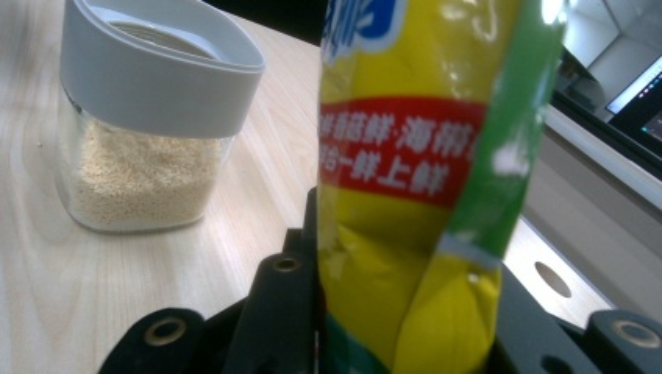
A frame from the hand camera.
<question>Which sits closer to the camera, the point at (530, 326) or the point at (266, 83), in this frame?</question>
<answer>the point at (530, 326)</answer>
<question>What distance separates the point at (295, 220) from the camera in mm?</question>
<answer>approximately 249 millimetres</answer>
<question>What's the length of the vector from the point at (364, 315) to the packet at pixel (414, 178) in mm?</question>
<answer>approximately 26 millimetres</answer>
